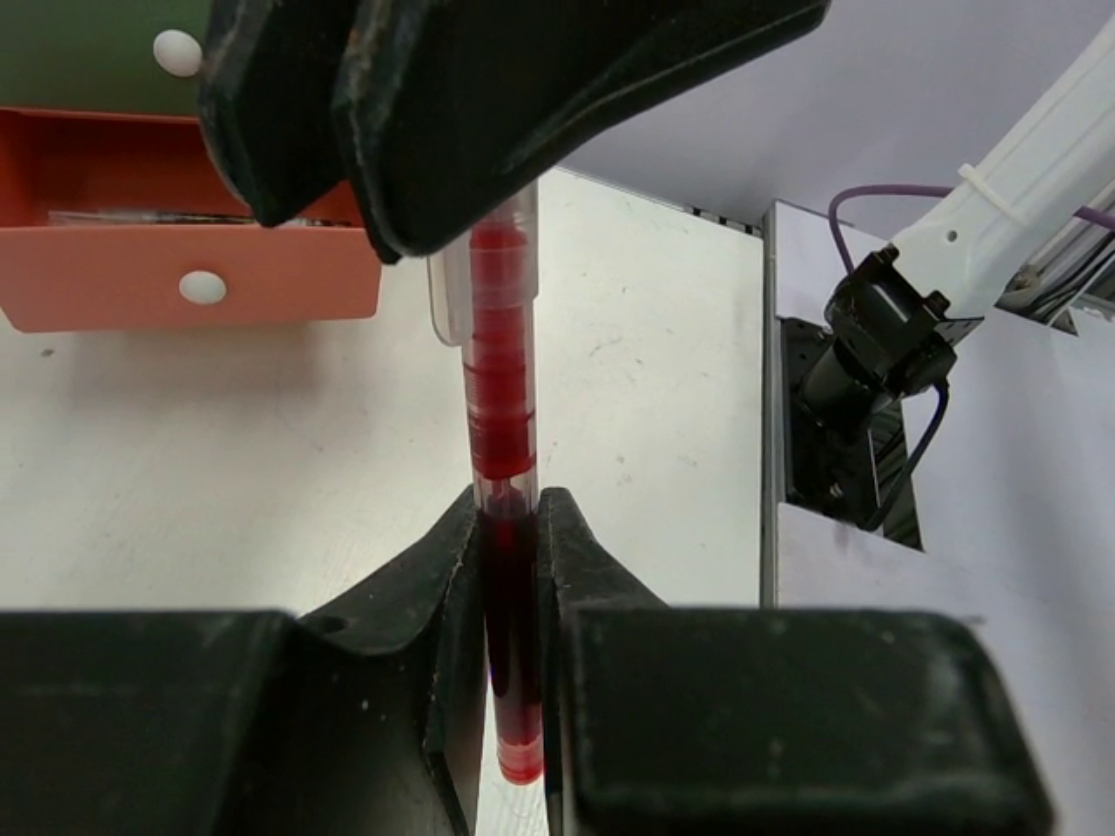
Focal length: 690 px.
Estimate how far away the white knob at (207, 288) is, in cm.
33.7
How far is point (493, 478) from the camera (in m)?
0.102
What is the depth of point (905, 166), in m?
0.689
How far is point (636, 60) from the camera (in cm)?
8.6
